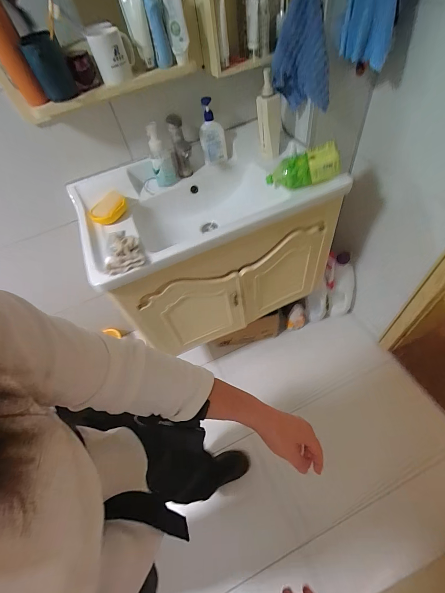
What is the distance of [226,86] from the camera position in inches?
33.22

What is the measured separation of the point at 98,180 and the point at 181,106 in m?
0.375

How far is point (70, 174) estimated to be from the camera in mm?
912

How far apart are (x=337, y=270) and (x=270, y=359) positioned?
62.0cm

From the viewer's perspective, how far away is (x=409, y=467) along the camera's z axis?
1.096 meters

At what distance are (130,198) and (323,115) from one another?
702 millimetres

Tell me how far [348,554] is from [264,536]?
306mm

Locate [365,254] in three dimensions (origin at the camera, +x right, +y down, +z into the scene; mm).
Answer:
(668, -197, 1241)

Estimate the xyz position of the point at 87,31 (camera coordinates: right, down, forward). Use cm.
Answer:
(-34.5, -67.8, 68.0)

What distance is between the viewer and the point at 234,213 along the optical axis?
1.021 meters

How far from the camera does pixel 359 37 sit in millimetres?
736

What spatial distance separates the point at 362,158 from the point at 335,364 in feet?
3.263

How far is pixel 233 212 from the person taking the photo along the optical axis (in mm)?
1021

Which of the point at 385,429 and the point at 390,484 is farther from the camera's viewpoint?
the point at 385,429

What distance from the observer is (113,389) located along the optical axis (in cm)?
34.4

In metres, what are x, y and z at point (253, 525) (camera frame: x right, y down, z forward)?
(0.122, 0.914, 1.062)

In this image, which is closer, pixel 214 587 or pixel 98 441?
pixel 98 441

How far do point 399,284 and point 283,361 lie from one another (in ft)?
2.308

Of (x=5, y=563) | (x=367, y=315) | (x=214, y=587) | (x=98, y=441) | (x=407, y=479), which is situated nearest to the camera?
(x=5, y=563)

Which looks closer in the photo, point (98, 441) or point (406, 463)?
point (98, 441)

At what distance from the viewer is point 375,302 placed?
134.8cm

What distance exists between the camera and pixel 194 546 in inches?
40.37

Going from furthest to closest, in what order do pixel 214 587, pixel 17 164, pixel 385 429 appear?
pixel 385 429, pixel 214 587, pixel 17 164
